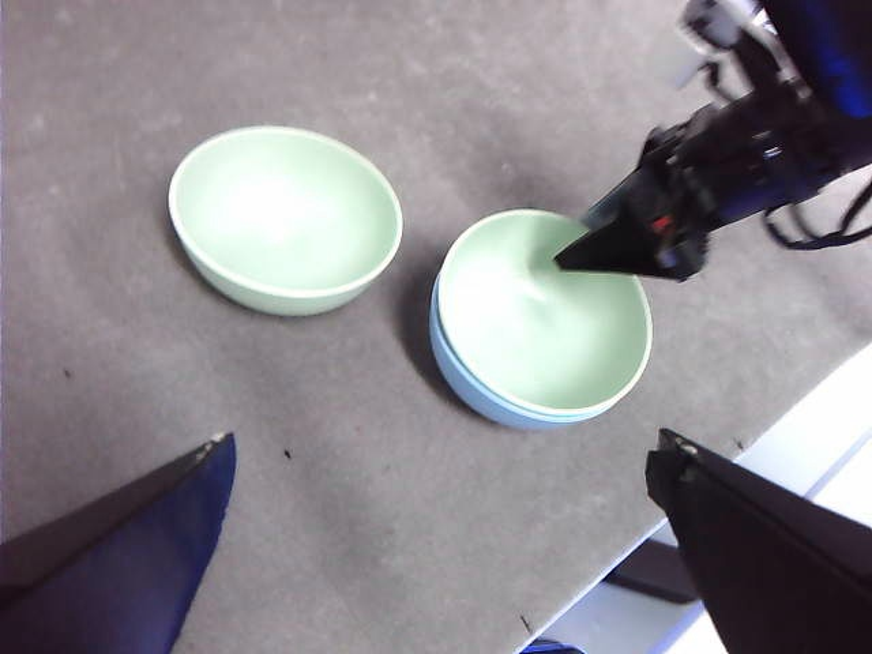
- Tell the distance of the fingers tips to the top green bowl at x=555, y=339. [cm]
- Something like 30.8 cm.
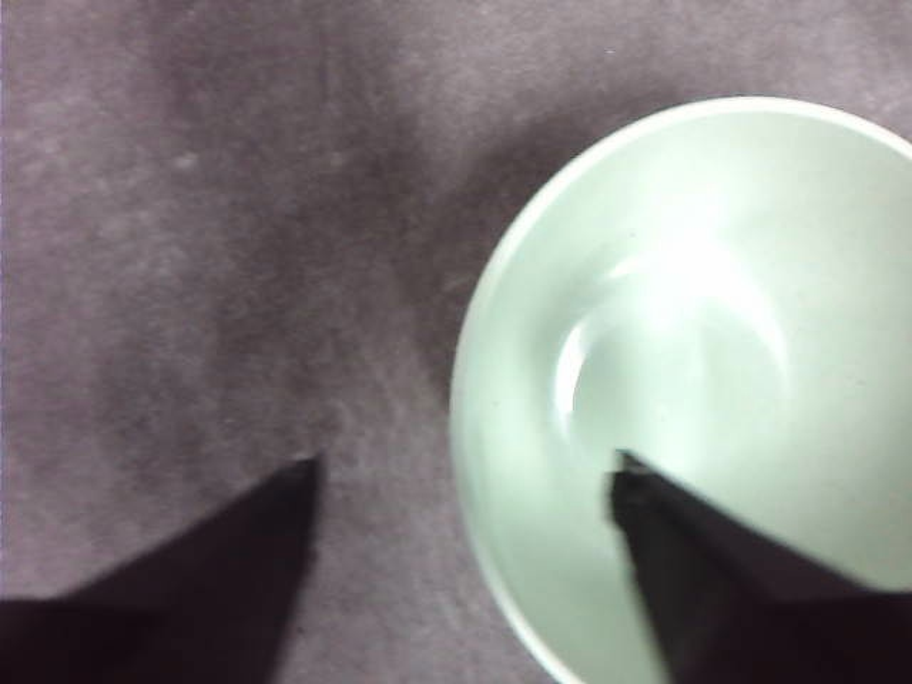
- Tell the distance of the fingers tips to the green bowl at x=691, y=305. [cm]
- Something like 10.1 cm.
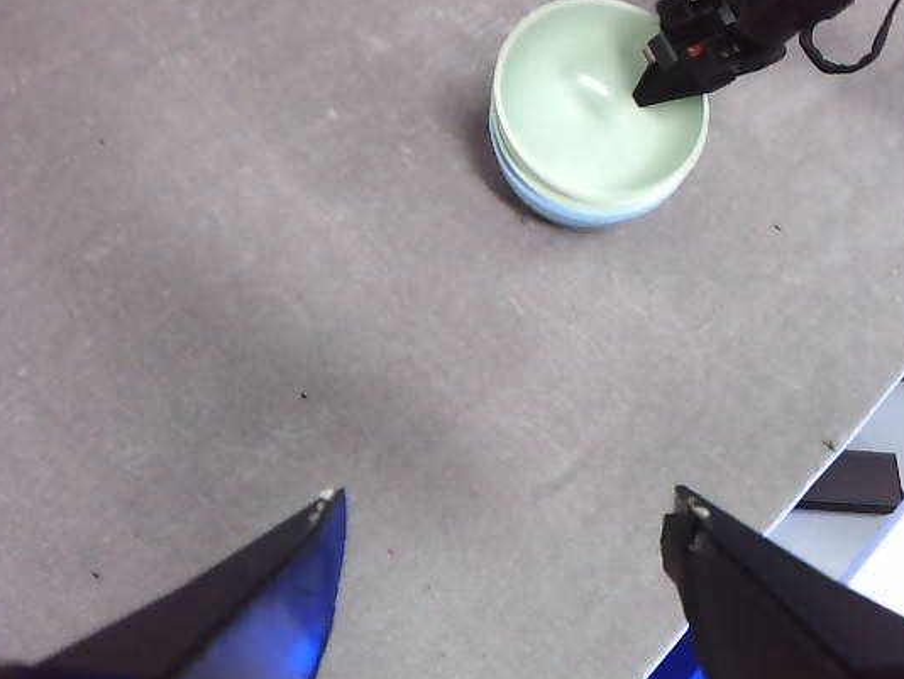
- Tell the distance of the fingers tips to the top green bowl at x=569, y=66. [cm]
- Something like 45.0 cm.
